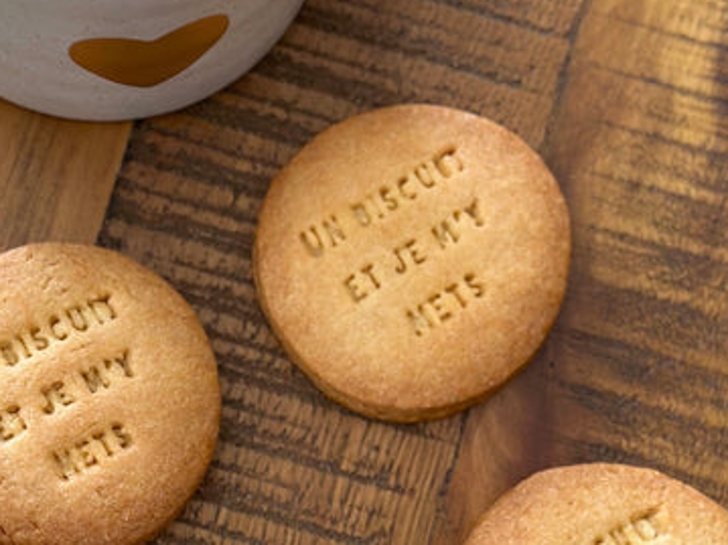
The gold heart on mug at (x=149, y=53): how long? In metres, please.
0.025 metres
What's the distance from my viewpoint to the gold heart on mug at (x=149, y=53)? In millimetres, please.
365 millimetres
